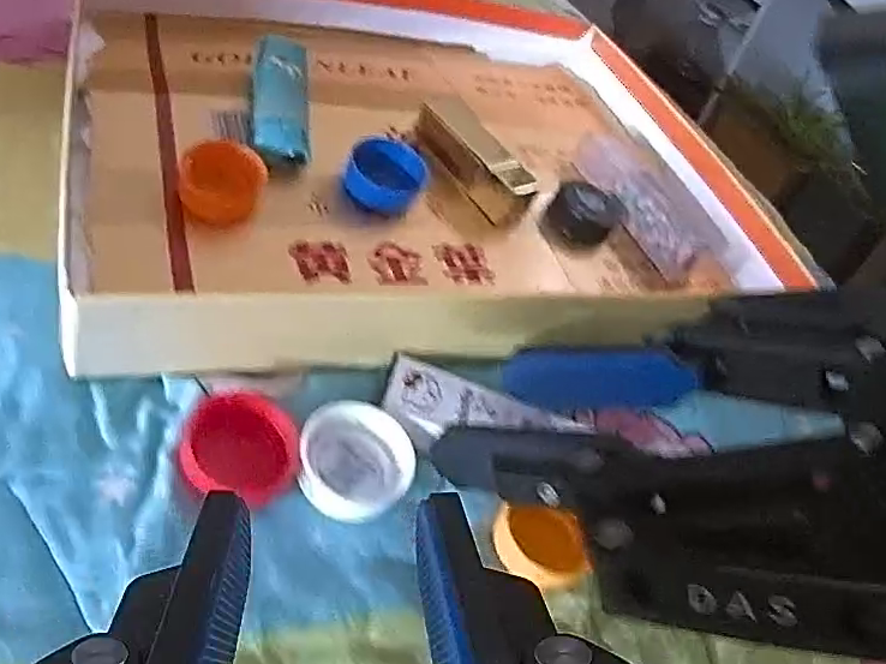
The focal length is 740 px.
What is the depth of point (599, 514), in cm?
13.8
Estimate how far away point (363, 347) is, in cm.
21.5
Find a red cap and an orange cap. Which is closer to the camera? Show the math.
Red cap: pixel (234, 443), depth ≈ 19.0 cm
Orange cap: pixel (221, 178), depth ≈ 25.4 cm
Comparison: 19.0 < 25.4
Closer: red cap
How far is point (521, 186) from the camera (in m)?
0.279
